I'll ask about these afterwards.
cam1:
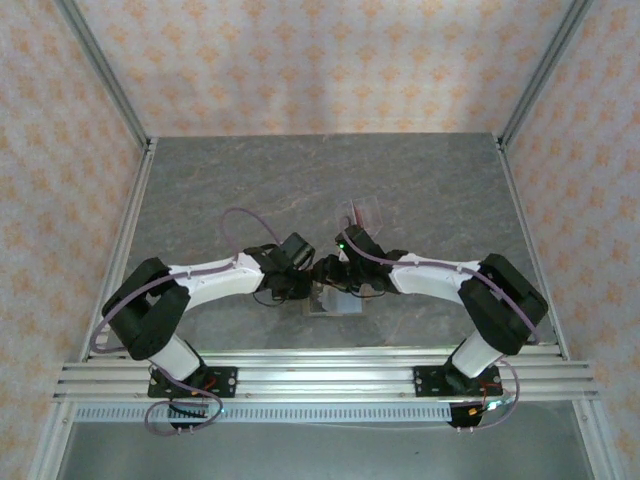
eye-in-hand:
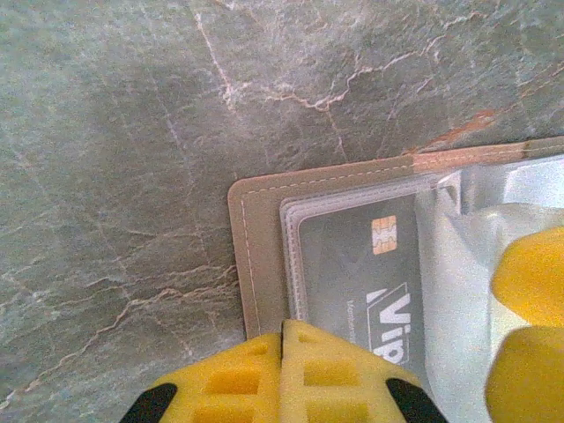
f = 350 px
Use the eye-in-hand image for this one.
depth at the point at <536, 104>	4.7 inches.
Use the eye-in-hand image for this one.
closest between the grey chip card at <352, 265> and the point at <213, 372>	The point at <213, 372>.
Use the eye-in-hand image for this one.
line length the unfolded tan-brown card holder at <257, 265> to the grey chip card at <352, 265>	1.2 inches.
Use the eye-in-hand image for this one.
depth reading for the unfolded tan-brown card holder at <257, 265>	4.1 inches.
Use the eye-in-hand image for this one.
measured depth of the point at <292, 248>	4.1 inches.
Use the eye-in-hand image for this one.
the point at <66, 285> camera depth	3.5 inches.
